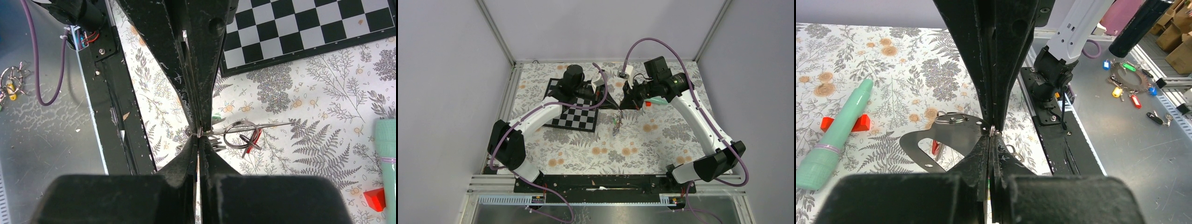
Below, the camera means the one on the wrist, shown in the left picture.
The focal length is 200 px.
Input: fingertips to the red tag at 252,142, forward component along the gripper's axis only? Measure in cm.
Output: around 13.0 cm
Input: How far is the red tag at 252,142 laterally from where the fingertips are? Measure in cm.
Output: right by 10.4 cm
